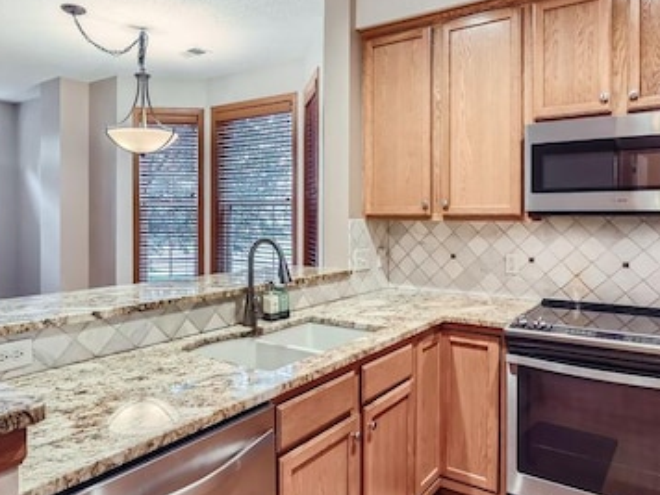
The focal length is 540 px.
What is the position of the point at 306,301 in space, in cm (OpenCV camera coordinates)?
(-12, 26, 265)

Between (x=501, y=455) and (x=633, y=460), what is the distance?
519 millimetres

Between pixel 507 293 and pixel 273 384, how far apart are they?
6.07 ft

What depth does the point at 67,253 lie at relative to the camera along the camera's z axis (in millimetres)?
5480

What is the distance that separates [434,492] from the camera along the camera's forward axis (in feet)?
8.39

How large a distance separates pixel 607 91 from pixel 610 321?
3.27 feet

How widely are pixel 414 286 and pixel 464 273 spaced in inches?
12.7

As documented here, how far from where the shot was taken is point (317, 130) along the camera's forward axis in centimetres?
402

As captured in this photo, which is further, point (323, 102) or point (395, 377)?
point (323, 102)

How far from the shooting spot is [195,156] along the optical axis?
5332 millimetres

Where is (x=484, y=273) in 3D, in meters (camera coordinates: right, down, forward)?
(0.86, 0.14, 3.02)

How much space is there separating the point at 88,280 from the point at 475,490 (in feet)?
15.2

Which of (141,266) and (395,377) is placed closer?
(395,377)

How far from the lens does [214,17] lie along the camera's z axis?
3681mm

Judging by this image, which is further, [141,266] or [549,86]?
[141,266]

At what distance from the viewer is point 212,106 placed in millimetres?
5319

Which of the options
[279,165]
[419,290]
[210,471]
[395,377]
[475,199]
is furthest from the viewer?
[279,165]

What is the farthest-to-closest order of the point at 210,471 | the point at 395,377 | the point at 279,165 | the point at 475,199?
the point at 279,165, the point at 475,199, the point at 395,377, the point at 210,471

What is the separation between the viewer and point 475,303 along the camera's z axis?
9.37 ft

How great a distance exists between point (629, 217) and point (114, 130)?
123 inches

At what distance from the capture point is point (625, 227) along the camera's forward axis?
263cm

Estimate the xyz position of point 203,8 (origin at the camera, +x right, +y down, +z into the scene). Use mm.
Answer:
(-851, -1599, 3522)

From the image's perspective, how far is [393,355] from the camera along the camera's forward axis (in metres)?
2.13
